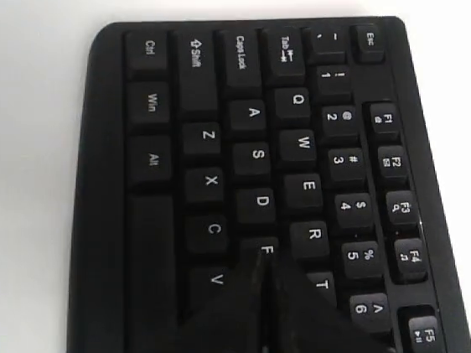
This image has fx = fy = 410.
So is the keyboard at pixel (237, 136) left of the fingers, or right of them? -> left
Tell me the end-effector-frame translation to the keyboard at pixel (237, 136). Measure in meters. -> left by 0.011 m, up by 0.034 m, forward by 0.060 m
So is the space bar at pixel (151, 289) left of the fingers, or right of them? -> left
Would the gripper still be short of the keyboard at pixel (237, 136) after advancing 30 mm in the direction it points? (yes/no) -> yes
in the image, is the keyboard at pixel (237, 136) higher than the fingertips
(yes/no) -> yes
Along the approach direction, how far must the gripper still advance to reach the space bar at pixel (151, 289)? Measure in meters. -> approximately 0.023 m
